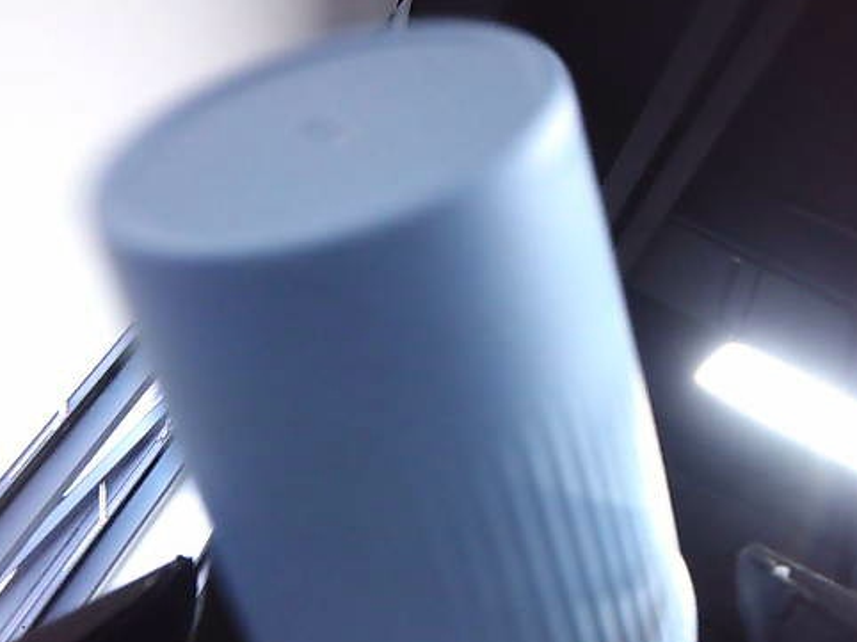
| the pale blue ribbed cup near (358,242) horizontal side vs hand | Left. |
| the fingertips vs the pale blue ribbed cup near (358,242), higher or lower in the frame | Lower. |
